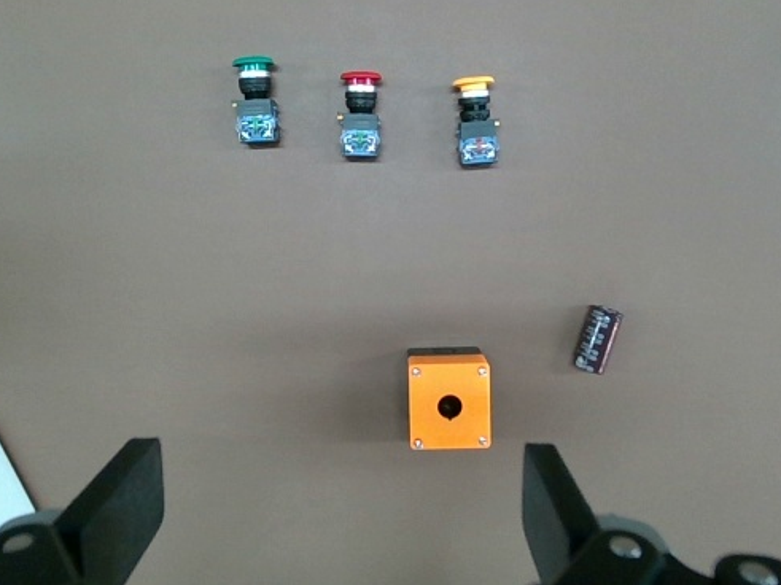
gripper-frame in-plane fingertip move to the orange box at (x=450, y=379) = right 7 cm, down 11 cm
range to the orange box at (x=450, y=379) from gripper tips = 40 cm
